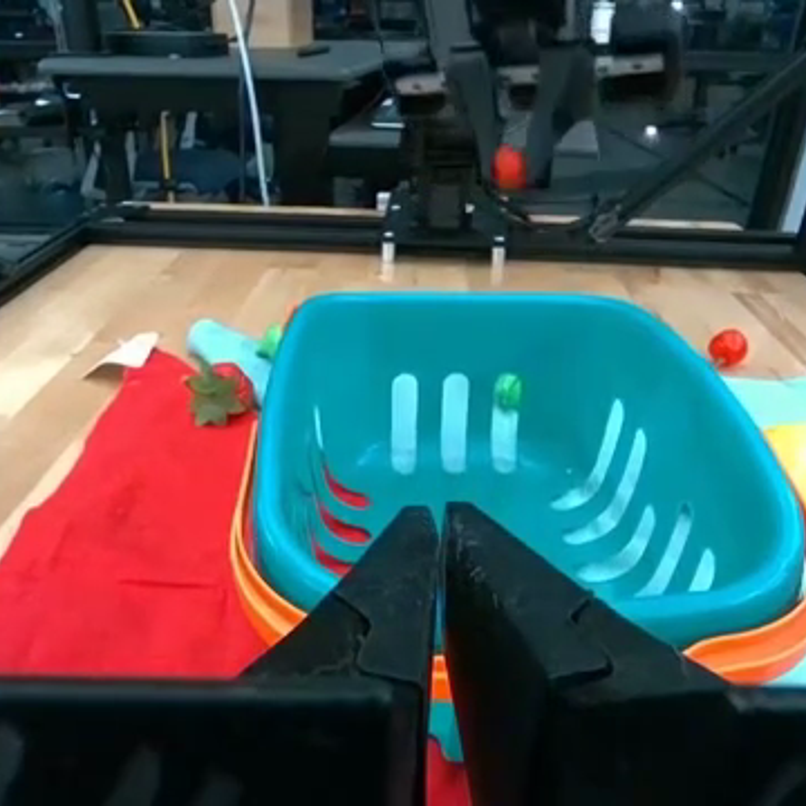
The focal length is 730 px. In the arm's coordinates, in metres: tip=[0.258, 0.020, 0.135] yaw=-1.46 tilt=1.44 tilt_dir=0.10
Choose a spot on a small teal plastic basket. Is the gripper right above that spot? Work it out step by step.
Small teal plastic basket: at (625, 471)
Spot straight below the gripper: below the picture
Error right in the picture ≈ 0.107 m
Error up in the picture ≈ 0.189 m
Picture right, in the arm's axes = (cos(yaw), sin(yaw)) = (cos(-1.46), sin(-1.46)) = (0.111, -0.994)
Picture up, in the arm's axes = (-sin(yaw), cos(yaw)) = (0.994, 0.111)
Move = error right × picture right + error up × picture up = 0.107 × (0.111, -0.994) + 0.189 × (0.994, 0.111) = (0.200, -0.085) m
Target = tip + move = (0.258, 0.020) + (0.200, -0.085) = (0.458, -0.065) m
Distance to move = √(0.200² + (-0.085)²) = 0.217 m
Lined up (within 0.02 m)? 0.217 ≥ 0.02, so no
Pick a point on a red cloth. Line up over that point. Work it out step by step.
Red cloth: at (104, 601)
Spot straight below the gripper: below the picture
Error right in the picture ≈ -0.116 m
Error up in the picture ≈ 0.136 m
Picture right, in the arm's axes = (cos(yaw), sin(yaw)) = (cos(-1.46), sin(-1.46)) = (0.111, -0.994)
Picture up, in the arm's axes = (-sin(yaw), cos(yaw)) = (0.994, 0.111)
Move = error right × picture right + error up × picture up = -0.116 × (0.111, -0.994) + 0.136 × (0.994, 0.111) = (0.122, 0.130) m
Target = tip + move = (0.258, 0.020) + (0.122, 0.130) = (0.380, 0.150) m
Distance to move = √(0.122² + 0.130²) = 0.178 m
Lined up before the move (within 0.02 m)? 0.178 ≥ 0.02, so no
